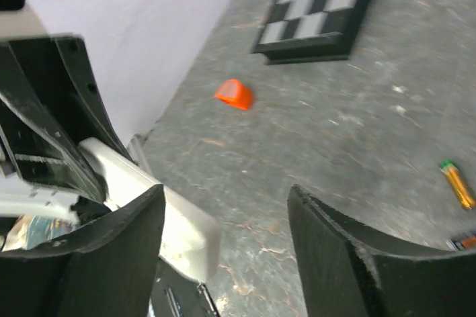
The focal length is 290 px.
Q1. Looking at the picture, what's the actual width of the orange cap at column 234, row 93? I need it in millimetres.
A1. 38 mm

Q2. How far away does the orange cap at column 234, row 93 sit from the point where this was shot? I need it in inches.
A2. 18.7 in

